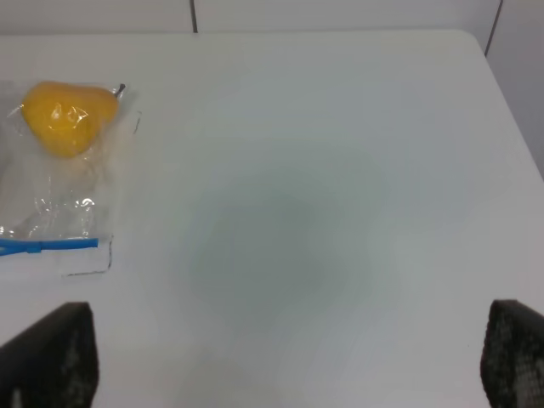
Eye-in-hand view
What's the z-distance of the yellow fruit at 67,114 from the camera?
About 51.9 cm from the camera.

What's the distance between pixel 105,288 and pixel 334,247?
roughly 19.7 cm

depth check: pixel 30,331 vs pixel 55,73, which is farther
I think pixel 55,73.

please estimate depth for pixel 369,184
It's 50.6 cm away.

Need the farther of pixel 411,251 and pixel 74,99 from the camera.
Pixel 74,99 is the more distant one.

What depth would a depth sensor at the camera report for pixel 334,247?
The depth is 45.8 cm.

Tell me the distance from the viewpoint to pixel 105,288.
It's about 43.2 cm away.

